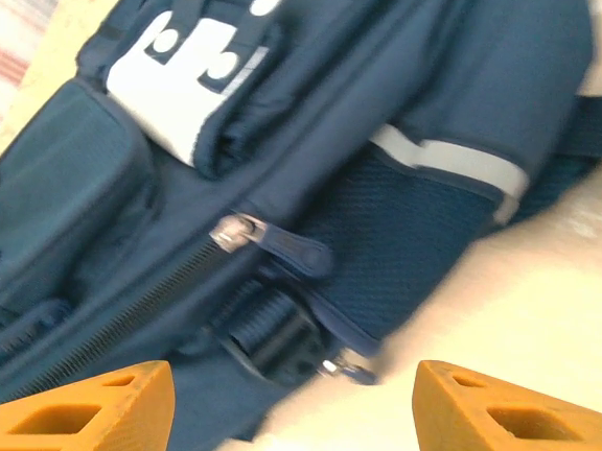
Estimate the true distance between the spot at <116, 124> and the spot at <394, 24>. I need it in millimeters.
122
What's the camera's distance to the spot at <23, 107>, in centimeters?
52.5
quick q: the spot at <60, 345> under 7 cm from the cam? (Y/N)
N
